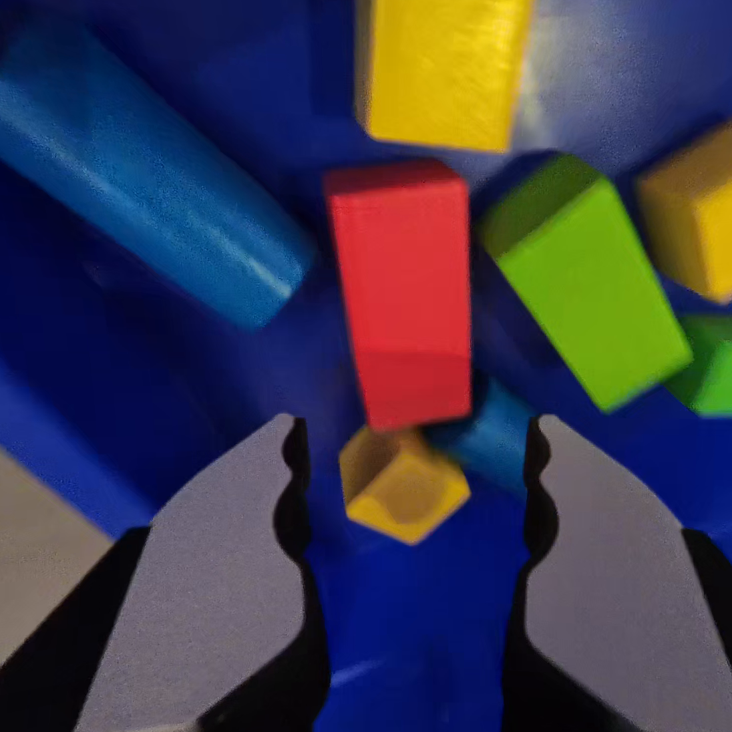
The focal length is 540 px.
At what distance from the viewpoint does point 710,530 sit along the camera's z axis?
16.4 centimetres

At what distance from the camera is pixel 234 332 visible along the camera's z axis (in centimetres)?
16.7

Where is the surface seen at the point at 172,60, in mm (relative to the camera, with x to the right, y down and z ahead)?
(-40, -63, 135)

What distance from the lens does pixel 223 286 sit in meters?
0.131

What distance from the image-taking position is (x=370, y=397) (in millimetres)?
146

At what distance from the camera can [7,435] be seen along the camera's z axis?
0.118 metres

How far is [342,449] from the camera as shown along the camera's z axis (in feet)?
0.628

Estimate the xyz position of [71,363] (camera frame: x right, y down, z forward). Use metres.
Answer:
(-0.066, 0.002, 0.133)

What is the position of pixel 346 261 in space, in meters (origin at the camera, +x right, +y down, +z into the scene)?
(-0.003, -0.022, 0.128)

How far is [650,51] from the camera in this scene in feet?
0.471

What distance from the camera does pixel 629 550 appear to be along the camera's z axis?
7.8 cm

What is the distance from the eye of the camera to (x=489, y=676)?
15.7 centimetres
